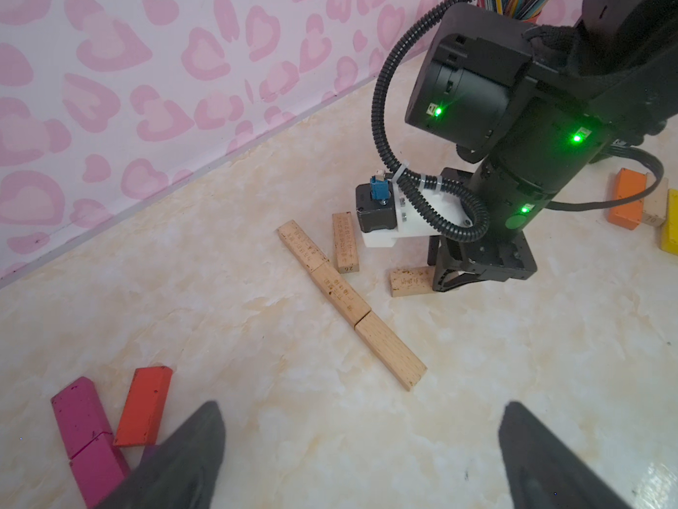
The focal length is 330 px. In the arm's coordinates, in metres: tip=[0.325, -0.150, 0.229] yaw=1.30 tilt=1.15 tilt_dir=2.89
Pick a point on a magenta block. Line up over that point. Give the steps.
Magenta block: pixel (76, 407)
Spot straight below the gripper: (371, 478)
Error right in the picture: about -0.264 m
Error up in the picture: about 0.049 m
Picture right, in the arm's axes = (cos(yaw), sin(yaw)) = (cos(1.30), sin(1.30)) = (0.267, 0.964)
Picture up, in the arm's axes = (-sin(yaw), cos(yaw)) = (-0.964, 0.267)
Move = error right * picture right + error up * picture up = -0.264 * (0.267, 0.964) + 0.049 * (-0.964, 0.267) = (-0.118, -0.241) m
Target = tip + move = (0.325, -0.150) + (-0.118, -0.241) = (0.207, -0.391) m
Length of the move = sqrt((-0.118)^2 + (-0.241)^2) = 0.268 m
Lined up before moving (within 0.02 m)? 0.268 >= 0.02, so no
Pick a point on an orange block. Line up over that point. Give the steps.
Orange block: pixel (141, 415)
Spot straight below the gripper: (371, 478)
Error right in the picture: about -0.202 m
Error up in the picture: about 0.043 m
Picture right, in the arm's axes = (cos(yaw), sin(yaw)) = (cos(1.30), sin(1.30)) = (0.267, 0.964)
Picture up, in the arm's axes = (-sin(yaw), cos(yaw)) = (-0.964, 0.267)
Move = error right * picture right + error up * picture up = -0.202 * (0.267, 0.964) + 0.043 * (-0.964, 0.267) = (-0.095, -0.183) m
Target = tip + move = (0.325, -0.150) + (-0.095, -0.183) = (0.230, -0.333) m
Length of the move = sqrt((-0.095)^2 + (-0.183)^2) = 0.206 m
Lined up before moving (within 0.02 m)? 0.206 >= 0.02, so no
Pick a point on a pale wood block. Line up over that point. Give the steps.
Pale wood block: pixel (372, 330)
Spot straight below the gripper: (371, 478)
Error right in the picture: about 0.004 m
Error up in the picture: about 0.112 m
Picture right, in the arm's axes = (cos(yaw), sin(yaw)) = (cos(1.30), sin(1.30)) = (0.267, 0.964)
Picture up, in the arm's axes = (-sin(yaw), cos(yaw)) = (-0.964, 0.267)
Move = error right * picture right + error up * picture up = 0.004 * (0.267, 0.964) + 0.112 * (-0.964, 0.267) = (-0.107, 0.034) m
Target = tip + move = (0.325, -0.150) + (-0.107, 0.034) = (0.218, -0.116) m
Length of the move = sqrt((-0.107)^2 + 0.034^2) = 0.112 m
Lined up before moving (within 0.02 m)? 0.112 >= 0.02, so no
